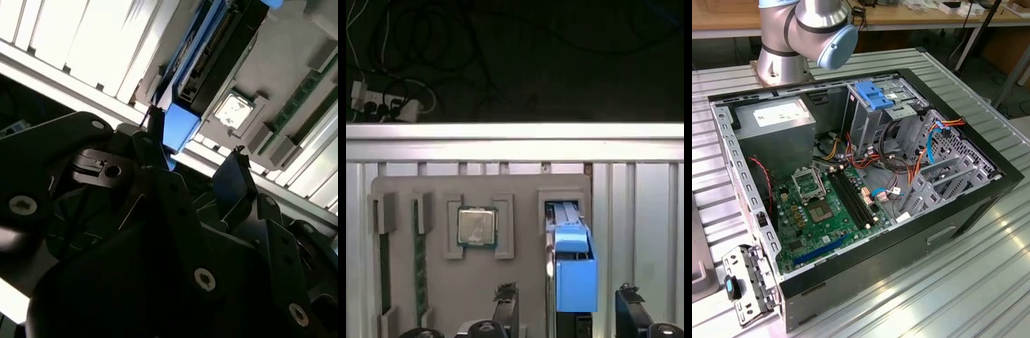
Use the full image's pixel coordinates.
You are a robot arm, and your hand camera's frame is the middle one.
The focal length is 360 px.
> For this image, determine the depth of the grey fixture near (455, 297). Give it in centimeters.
34.3 cm
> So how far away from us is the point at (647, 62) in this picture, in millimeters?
1113 mm
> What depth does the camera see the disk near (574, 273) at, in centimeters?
17.9 cm
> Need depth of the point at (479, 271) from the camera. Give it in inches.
13.3 in
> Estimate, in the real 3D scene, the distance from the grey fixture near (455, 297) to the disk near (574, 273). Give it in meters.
0.198 m
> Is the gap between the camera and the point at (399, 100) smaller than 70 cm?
Nope
